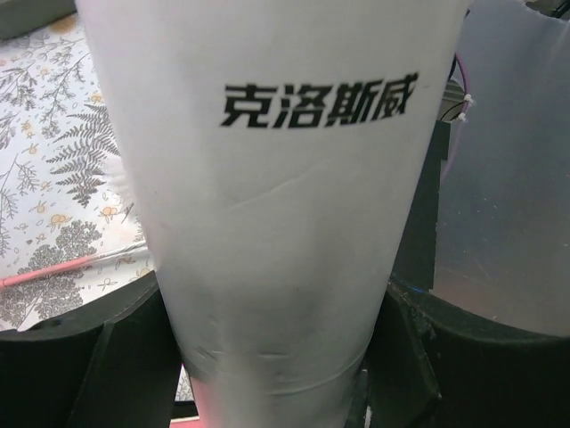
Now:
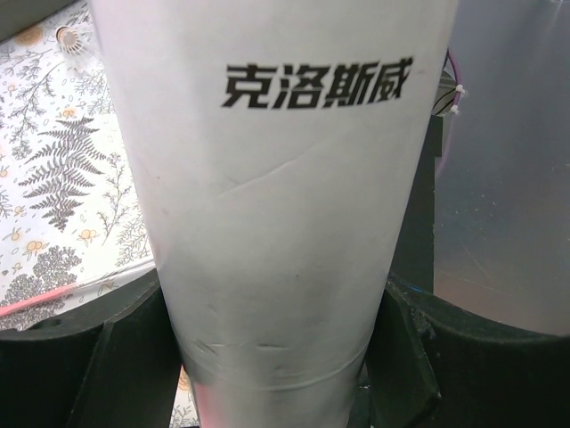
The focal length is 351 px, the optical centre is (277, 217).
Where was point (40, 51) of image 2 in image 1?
[73, 39]
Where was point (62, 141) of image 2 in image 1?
[89, 124]
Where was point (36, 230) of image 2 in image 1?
[61, 204]
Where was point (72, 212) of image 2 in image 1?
[95, 190]
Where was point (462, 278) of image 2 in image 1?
[461, 275]
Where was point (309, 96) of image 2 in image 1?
moved
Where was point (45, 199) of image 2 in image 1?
[71, 176]
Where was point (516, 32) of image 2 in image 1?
[524, 49]
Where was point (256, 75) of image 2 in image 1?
moved
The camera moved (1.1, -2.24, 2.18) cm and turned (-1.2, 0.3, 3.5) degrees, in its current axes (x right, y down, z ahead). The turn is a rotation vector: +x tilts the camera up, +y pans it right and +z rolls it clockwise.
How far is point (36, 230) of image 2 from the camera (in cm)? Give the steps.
Match in image 1: (61, 204)
Lens distortion: small
With the camera's turn undone = (61, 204) rotated by (1.2, -0.3, -3.5) degrees = (58, 210)
Parallax in x = 58 − 36 = 22 px
Pixels from centre = 58 − 277 = -219 px
Depth = (focal length × move right − pixels from centre × move ahead) ÷ parallax = (351 × 1.1 − (-219) × 2.18) ÷ 22 = (386.1 − (-477.42)) ÷ 22 = 863.52 ÷ 22 = 39.3 cm
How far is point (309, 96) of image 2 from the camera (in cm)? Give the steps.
Match in image 1: it moved, so can't triangulate
Depth ≈ 5.1 cm
